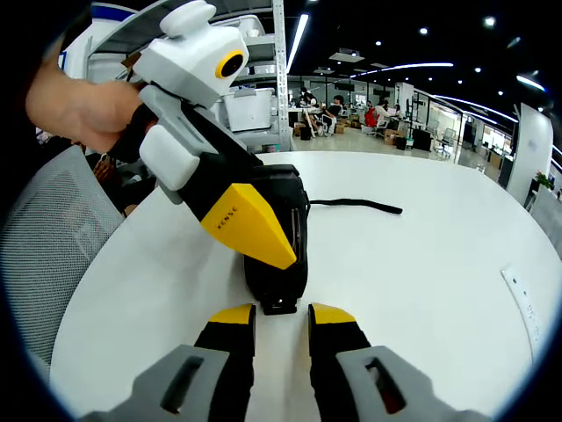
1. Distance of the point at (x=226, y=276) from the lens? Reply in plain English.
The point at (x=226, y=276) lies at roughly 154 mm from the camera.
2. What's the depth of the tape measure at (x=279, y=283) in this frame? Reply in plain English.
The depth at the tape measure at (x=279, y=283) is 115 mm.
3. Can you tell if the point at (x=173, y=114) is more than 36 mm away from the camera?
yes
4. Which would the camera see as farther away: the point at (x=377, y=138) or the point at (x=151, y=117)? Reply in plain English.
Looking at the point at (x=377, y=138) and the point at (x=151, y=117), the one further back is the point at (x=377, y=138).
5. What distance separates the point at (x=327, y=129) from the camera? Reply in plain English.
From the lens, the point at (x=327, y=129) is about 3851 mm away.
